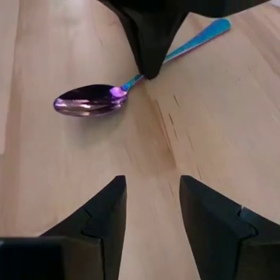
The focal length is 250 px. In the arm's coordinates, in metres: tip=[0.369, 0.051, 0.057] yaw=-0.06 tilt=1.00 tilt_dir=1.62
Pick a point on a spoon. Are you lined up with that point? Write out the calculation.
Spoon: at (89, 101)
Where the gripper would land if lowered straight down: (168, 236)
Error right in the picture ~ -0.056 m
Error up in the picture ~ 0.105 m
Picture right, in the arm's axes = (cos(yaw), sin(yaw)) = (cos(-0.06), sin(-0.06)) = (0.998, -0.060)
Picture up, in the arm's axes = (-sin(yaw), cos(yaw)) = (0.060, 0.998)
Move = error right * picture right + error up * picture up = -0.056 * (0.998, -0.060) + 0.105 * (0.060, 0.998) = (-0.050, 0.108) m
Goal = tip + move = (0.369, 0.051) + (-0.050, 0.108) = (0.319, 0.159) m
Distance to move = sqrt((-0.050)**2 + 0.108**2) = 0.119 m
Lined up (within 0.02 m)? 0.119 >= 0.02, so no
